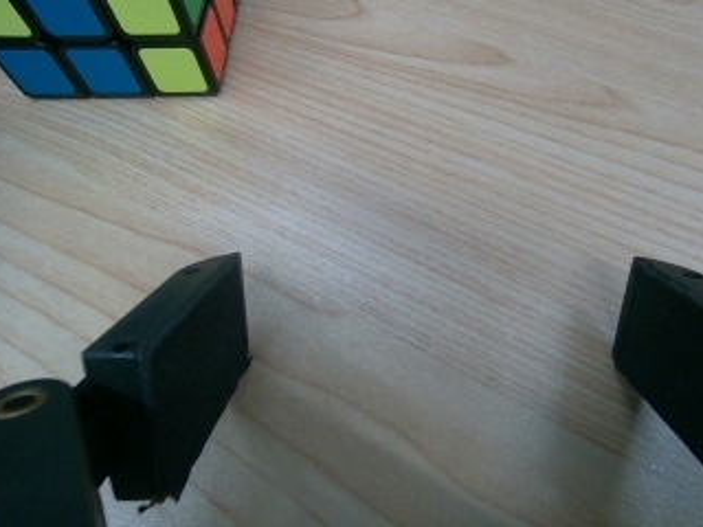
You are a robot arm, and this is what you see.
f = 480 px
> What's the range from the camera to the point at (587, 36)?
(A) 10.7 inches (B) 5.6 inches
(B) 5.6 inches
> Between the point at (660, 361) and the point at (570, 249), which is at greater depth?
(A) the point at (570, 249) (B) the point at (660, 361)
(A) the point at (570, 249)
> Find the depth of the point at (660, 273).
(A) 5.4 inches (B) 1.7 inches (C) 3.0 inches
(C) 3.0 inches
